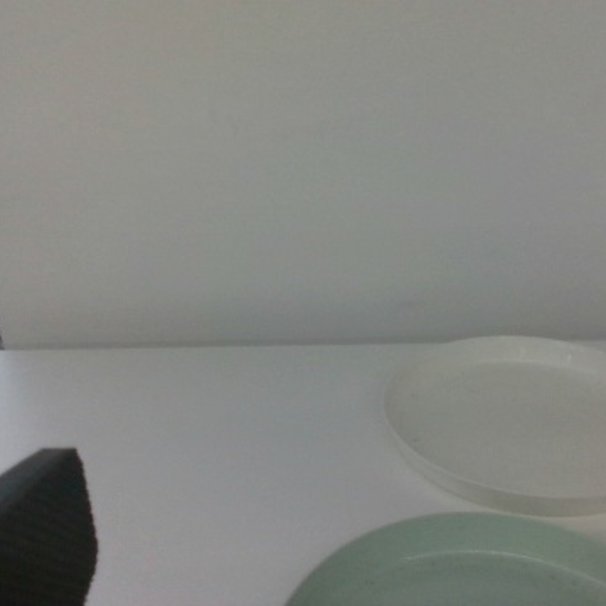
**If someone accidentally deleted half the image and the part of the green bowl seen at x=494, y=566 vanished, which half went, left or right?**
Right

**Suppose the image is mirrored across its vertical midline. Is the white bowl seen at x=539, y=419 then left or right of centre?**
Left

